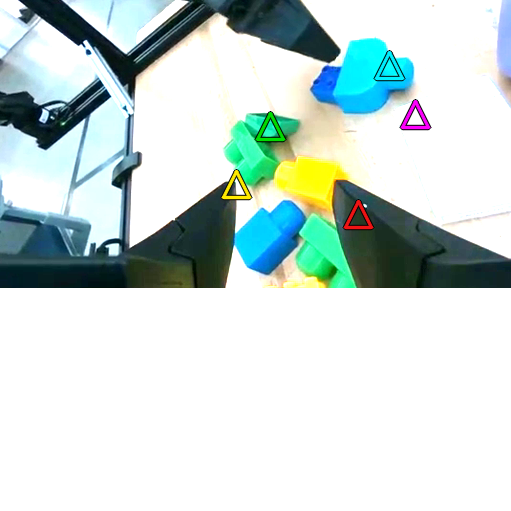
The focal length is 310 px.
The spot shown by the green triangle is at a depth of 29.3 centimetres.
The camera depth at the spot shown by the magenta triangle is 23.3 centimetres.
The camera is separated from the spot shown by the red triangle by 8.3 centimetres.
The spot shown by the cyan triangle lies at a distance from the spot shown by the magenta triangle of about 4.9 centimetres.
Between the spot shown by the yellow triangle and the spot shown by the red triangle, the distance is 24.5 centimetres.
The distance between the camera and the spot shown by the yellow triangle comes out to 32.2 centimetres.
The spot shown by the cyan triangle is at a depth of 25.5 centimetres.
